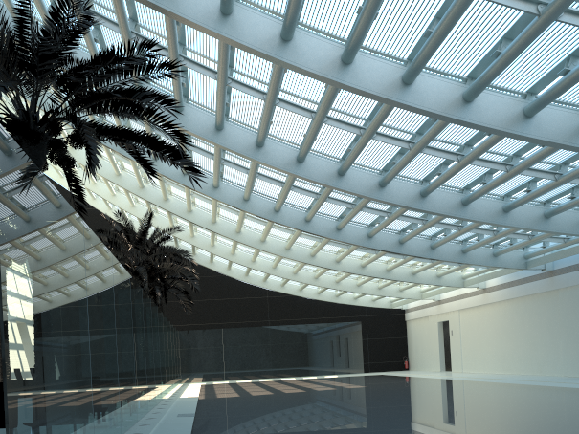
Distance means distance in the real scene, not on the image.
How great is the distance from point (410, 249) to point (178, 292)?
17.0m

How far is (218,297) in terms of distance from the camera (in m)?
42.9

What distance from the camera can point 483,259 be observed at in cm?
2520

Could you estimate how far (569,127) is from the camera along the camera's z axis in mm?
13095

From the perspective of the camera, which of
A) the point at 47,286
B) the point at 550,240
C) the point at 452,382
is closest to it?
the point at 47,286

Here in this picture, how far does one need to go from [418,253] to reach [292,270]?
12436 millimetres

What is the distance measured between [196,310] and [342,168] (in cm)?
2561

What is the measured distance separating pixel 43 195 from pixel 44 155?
19.8 ft

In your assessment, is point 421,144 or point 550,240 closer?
point 421,144

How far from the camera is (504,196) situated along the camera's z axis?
63.2 feet

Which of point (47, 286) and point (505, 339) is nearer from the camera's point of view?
point (47, 286)

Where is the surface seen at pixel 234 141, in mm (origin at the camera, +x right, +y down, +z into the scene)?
(-1203, -1633, 18797)

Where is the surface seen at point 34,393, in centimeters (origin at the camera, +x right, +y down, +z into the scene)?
(-188, 129, 599)

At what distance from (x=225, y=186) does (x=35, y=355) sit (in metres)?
18.7

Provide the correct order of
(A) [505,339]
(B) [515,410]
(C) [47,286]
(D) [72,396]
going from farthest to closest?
(A) [505,339]
(B) [515,410]
(D) [72,396]
(C) [47,286]

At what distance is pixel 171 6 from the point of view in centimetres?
1278

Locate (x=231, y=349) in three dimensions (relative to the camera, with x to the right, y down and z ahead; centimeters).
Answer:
(-292, 659, 4119)

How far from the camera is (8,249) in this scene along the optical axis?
5.54 meters

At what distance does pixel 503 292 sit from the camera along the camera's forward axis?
2942cm

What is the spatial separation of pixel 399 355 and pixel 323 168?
2625 cm

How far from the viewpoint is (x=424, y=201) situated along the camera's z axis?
18994mm

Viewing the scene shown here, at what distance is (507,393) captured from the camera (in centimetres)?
1809
